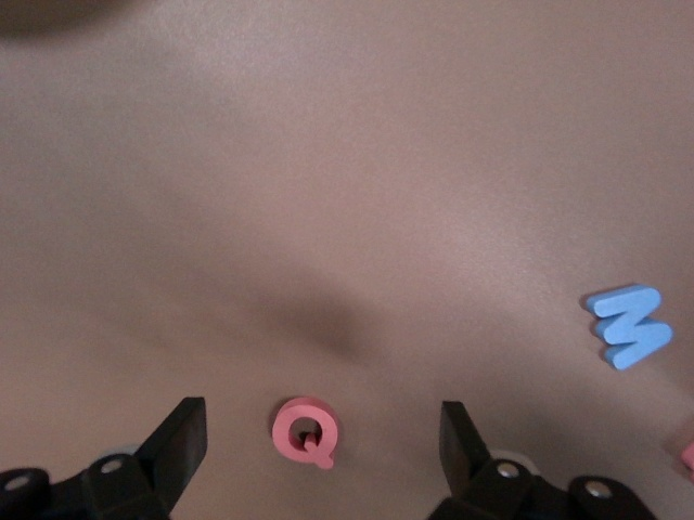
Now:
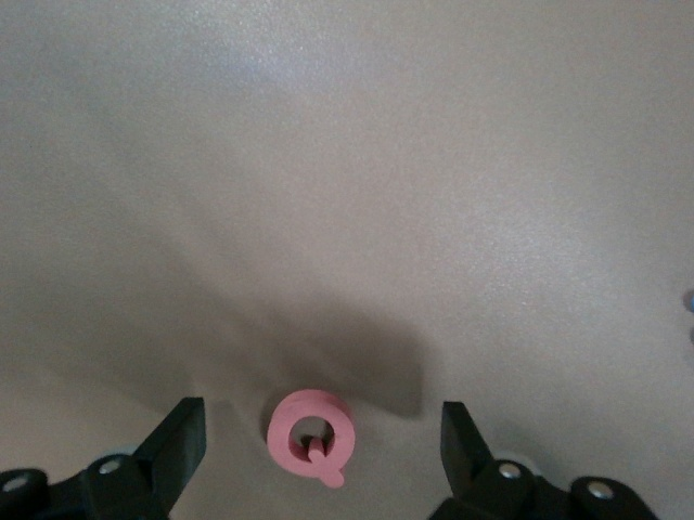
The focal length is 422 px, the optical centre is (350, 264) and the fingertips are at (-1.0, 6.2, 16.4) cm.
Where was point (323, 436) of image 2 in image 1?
[315, 431]
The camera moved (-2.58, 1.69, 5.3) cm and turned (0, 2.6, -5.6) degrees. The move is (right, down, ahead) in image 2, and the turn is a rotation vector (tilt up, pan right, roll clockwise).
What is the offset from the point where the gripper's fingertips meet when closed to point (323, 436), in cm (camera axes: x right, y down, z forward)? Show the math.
Match in image 1: (315, 431)
Lens distortion: small
Without the rotation = (315, 431) rotated by (0, -2.6, 5.6) degrees = (279, 427)
Parallax in x = 279 − 323 = -44 px
Pixels from centre = 279 − 350 = -71 px
Depth = (focal length × move right − pixels from centre × move ahead) ÷ parallax = (422 × (-2.58) − (-71) × 5.3) ÷ (-44) = (-1088.76 − (-376.3)) ÷ (-44) = -712.46 ÷ (-44) = 16.2 cm
Right of the camera = (x − centre x) × depth ÷ focal length = (323 − 350) × 16.2 ÷ 422 = -1.0 cm
Down from the camera = (y − centre y) × depth ÷ focal length = (436 − 264) × 16.2 ÷ 422 = 6.6 cm
Offset = (right, down, depth) − fingertips = (-1.0, 6.6, 16.2) − (-1.0, 6.2, 16.4) = (0.0, 0.4, -0.2) cm
Is that point where the fingertips would close? yes
